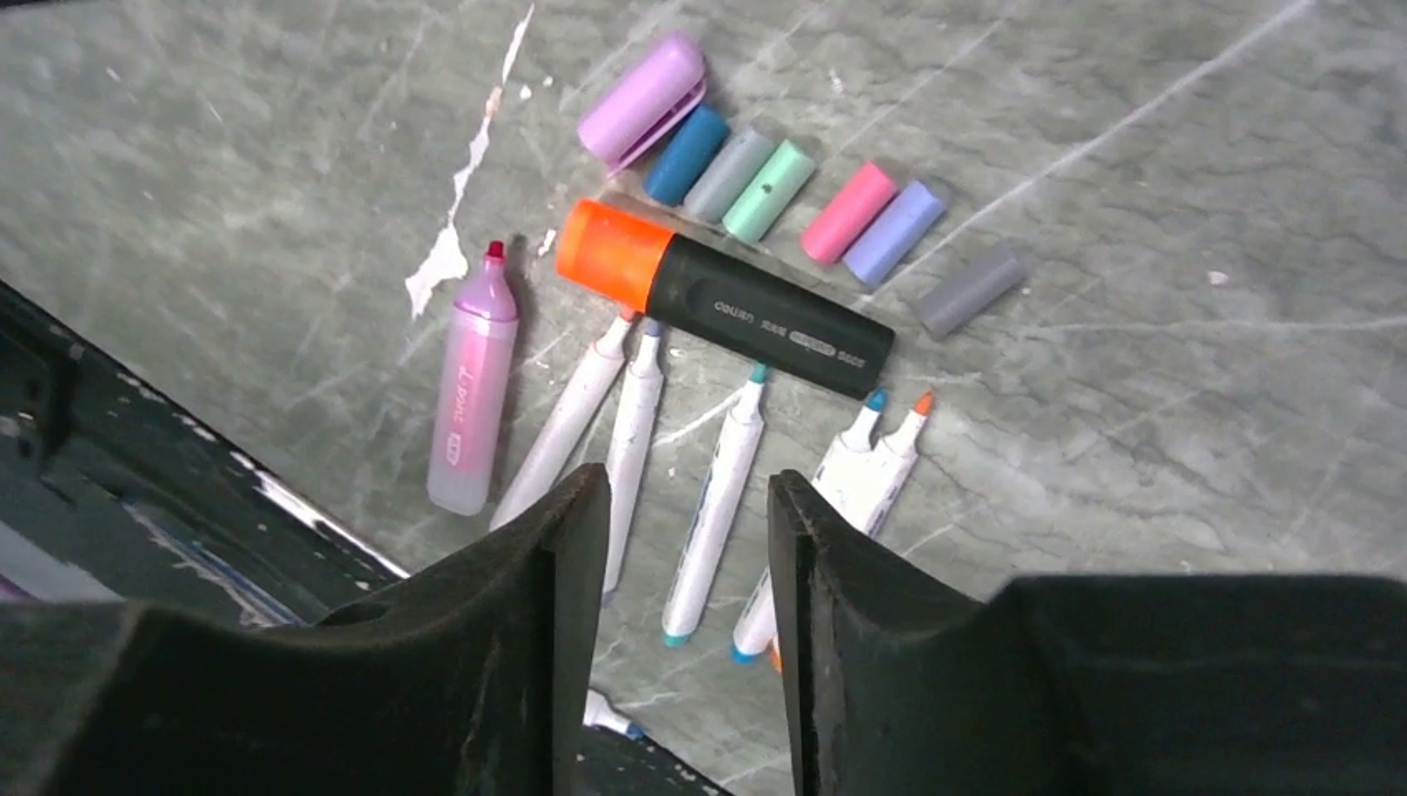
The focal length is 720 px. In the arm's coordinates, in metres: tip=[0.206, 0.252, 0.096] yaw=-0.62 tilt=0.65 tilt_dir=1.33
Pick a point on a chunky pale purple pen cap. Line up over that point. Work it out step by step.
Chunky pale purple pen cap: pixel (652, 98)
Where the gripper would land: (778, 379)
Gap right in the image ~ -0.033 m
Gap up in the image ~ 0.084 m
Image right, in the arm's axes = (cos(yaw), sin(yaw)) = (cos(-0.62), sin(-0.62)) = (0.814, -0.581)
Image up, in the arm's axes = (-sin(yaw), cos(yaw)) = (0.581, 0.814)
Move = gap right * image right + gap up * image up = -0.033 * (0.814, -0.581) + 0.084 * (0.581, 0.814) = (0.022, 0.088) m
New position = tip + move = (0.206, 0.252) + (0.022, 0.088) = (0.228, 0.340) m
Length of the move = sqrt(0.022**2 + 0.088**2) = 0.091 m
Lined up already (within 0.02 m)? 0.091 >= 0.02, so no
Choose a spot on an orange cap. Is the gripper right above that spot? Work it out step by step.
Orange cap: pixel (613, 244)
Where the gripper would land: (778, 379)
Gap right in the image ~ -0.048 m
Gap up in the image ~ 0.043 m
Image right, in the arm's axes = (cos(yaw), sin(yaw)) = (cos(-0.62), sin(-0.62)) = (0.814, -0.581)
Image up, in the arm's axes = (-sin(yaw), cos(yaw)) = (0.581, 0.814)
Move = gap right * image right + gap up * image up = -0.048 * (0.814, -0.581) + 0.043 * (0.581, 0.814) = (-0.014, 0.063) m
New position = tip + move = (0.206, 0.252) + (-0.014, 0.063) = (0.192, 0.315) m
Length of the move = sqrt((-0.014)**2 + 0.063**2) = 0.065 m
Lined up (within 0.02 m)? 0.065 >= 0.02, so no
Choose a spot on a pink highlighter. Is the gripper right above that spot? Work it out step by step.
Pink highlighter: pixel (485, 307)
Where the gripper would land: (778, 379)
Gap right in the image ~ -0.097 m
Gap up in the image ~ 0.022 m
Image right, in the arm's axes = (cos(yaw), sin(yaw)) = (cos(-0.62), sin(-0.62)) = (0.814, -0.581)
Image up, in the arm's axes = (-sin(yaw), cos(yaw)) = (0.581, 0.814)
Move = gap right * image right + gap up * image up = -0.097 * (0.814, -0.581) + 0.022 * (0.581, 0.814) = (-0.066, 0.074) m
New position = tip + move = (0.206, 0.252) + (-0.066, 0.074) = (0.140, 0.326) m
Length of the move = sqrt((-0.066)**2 + 0.074**2) = 0.099 m
Lined up (within 0.02 m)? 0.099 >= 0.02, so no
